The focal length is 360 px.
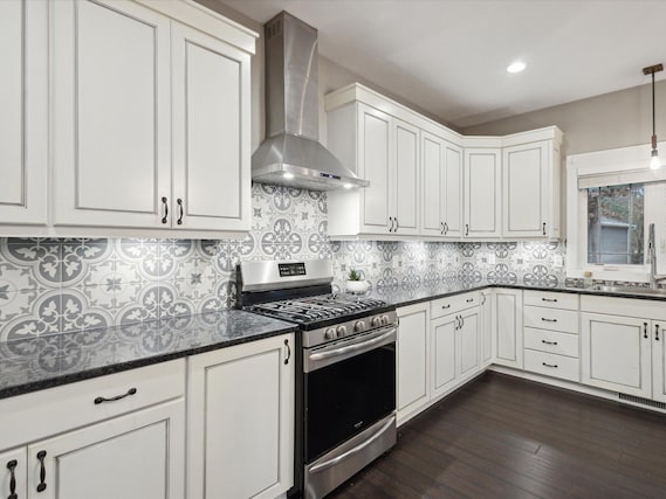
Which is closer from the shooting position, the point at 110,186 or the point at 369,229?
the point at 110,186

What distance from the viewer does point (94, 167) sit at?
1.48 meters

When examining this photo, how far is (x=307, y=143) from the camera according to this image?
2.39m

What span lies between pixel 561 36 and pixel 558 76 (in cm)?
69

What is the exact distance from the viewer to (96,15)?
148 centimetres

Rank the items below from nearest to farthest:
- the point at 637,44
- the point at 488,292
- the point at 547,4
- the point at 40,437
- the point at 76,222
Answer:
the point at 40,437 < the point at 76,222 < the point at 547,4 < the point at 637,44 < the point at 488,292

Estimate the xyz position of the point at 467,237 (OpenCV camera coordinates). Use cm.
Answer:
(144, -13, 382)

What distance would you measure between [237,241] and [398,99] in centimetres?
231

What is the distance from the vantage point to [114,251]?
181cm

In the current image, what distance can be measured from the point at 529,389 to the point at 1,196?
3823 millimetres

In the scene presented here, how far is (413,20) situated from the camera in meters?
2.36

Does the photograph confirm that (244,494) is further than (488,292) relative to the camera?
No

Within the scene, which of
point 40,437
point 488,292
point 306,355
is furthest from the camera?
point 488,292

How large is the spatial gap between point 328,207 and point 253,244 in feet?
2.43

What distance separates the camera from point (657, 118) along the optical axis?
10.4 ft

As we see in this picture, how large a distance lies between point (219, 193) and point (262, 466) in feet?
4.37

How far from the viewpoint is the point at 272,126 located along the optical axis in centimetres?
241

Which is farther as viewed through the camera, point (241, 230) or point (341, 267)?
point (341, 267)

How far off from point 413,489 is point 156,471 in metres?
1.33

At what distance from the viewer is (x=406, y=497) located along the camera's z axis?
1.90m

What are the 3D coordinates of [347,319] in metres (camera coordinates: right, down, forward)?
(0.08, 0.39, 2.00)

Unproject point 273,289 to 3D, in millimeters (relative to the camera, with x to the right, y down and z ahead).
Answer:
(-381, 255, 2346)

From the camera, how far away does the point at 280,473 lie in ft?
5.82
